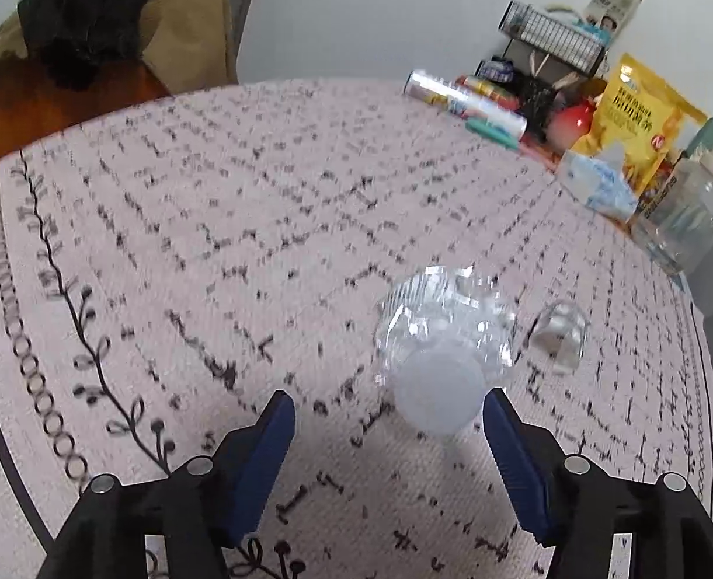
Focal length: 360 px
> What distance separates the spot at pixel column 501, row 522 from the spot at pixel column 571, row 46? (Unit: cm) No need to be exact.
92cm
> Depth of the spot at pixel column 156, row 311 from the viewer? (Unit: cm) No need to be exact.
15cm
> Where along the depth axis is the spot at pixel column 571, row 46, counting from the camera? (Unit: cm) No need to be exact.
58cm
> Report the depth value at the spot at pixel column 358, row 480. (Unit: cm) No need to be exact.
13cm
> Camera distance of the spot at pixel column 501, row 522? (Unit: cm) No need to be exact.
12cm
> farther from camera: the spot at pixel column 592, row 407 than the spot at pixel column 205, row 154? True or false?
False
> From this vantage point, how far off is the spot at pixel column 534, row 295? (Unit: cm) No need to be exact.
24cm
